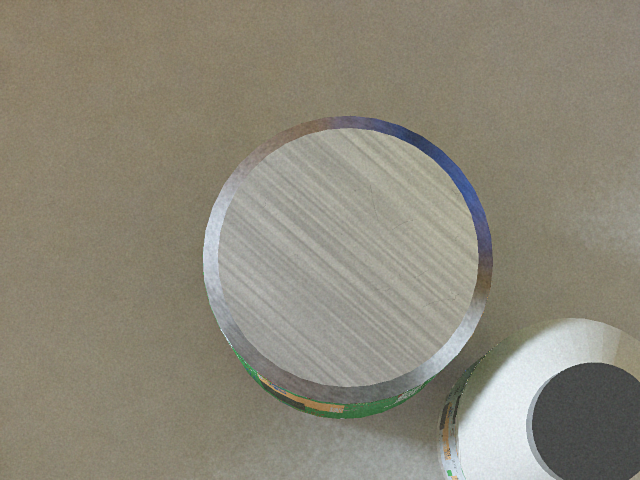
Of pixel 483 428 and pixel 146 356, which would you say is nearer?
pixel 483 428

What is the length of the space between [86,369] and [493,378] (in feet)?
0.504

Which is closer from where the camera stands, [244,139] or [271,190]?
[271,190]

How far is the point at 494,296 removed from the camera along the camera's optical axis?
57.8 cm

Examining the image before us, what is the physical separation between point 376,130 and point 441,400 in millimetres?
129

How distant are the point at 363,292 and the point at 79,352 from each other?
140 mm

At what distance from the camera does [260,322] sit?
0.466 meters

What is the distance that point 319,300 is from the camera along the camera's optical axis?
46.7cm

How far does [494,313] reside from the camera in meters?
0.577

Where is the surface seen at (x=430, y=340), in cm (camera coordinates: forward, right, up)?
(46.6, 2.8, -2.5)

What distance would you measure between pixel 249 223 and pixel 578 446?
3.93 inches

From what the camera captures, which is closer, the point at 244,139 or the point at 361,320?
the point at 361,320

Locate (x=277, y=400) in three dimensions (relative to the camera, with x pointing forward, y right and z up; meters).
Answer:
(0.573, -0.013, -0.050)

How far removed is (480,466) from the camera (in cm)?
47.4

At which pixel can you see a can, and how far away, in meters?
[347, 264], 0.468 meters

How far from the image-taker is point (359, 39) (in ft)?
1.931

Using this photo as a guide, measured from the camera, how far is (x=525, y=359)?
47.1 centimetres

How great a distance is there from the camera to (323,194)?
47.1cm
